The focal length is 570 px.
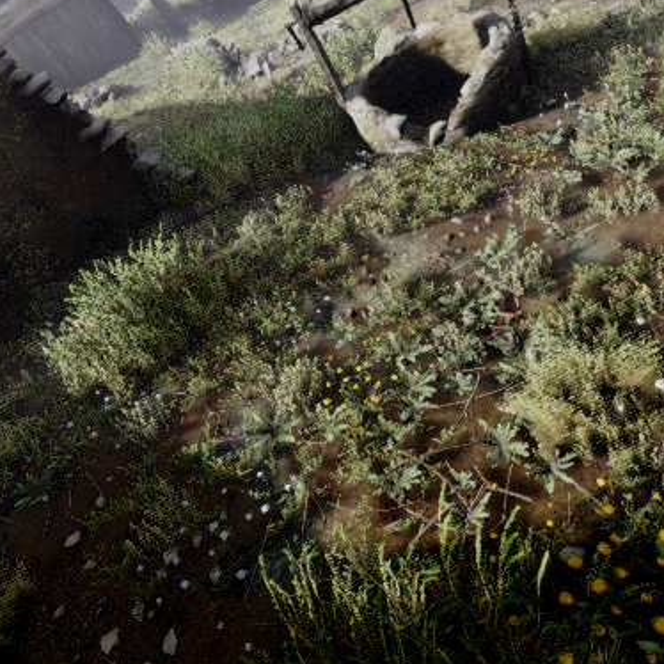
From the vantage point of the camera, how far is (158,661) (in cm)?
296

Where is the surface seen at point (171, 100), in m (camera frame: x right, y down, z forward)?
(-3.75, -5.40, 12.83)

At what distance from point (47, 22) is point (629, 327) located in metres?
23.3

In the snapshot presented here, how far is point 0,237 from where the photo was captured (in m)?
6.27

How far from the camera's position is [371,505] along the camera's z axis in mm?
3235

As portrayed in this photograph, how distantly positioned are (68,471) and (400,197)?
3.84m

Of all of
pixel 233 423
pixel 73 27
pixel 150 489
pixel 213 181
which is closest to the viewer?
pixel 150 489

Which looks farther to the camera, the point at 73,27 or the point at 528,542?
the point at 73,27

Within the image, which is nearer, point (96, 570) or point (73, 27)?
point (96, 570)

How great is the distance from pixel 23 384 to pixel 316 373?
9.89ft

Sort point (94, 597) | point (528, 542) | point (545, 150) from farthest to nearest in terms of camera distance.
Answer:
point (545, 150) → point (94, 597) → point (528, 542)

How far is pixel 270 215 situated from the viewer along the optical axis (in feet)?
20.9

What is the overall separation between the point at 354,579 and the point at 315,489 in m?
0.67

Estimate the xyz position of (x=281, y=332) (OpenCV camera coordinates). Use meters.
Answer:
(-0.43, 0.00, 4.72)

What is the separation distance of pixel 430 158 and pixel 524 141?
3.16 ft

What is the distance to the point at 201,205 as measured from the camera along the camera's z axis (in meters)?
7.04

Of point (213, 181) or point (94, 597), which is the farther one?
point (213, 181)

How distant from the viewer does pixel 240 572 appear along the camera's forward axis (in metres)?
3.00

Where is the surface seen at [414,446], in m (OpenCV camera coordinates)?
(0.49, 0.68, 3.46)

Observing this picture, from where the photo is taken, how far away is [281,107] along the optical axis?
22.5 ft

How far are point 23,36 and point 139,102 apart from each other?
1049cm

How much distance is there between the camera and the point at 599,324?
3689 millimetres

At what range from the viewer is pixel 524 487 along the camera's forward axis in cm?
306
